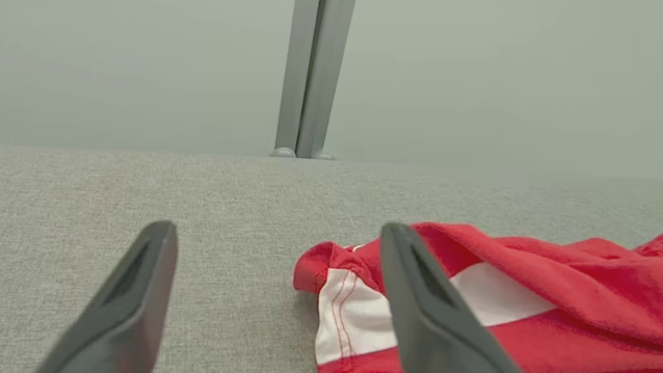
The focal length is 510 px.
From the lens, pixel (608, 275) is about 26 cm away.
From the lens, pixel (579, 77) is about 84 cm away.
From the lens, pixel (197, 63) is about 66 cm away.
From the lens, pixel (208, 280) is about 27 cm away.
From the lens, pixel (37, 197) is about 31 cm away.
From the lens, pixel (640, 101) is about 90 cm away.
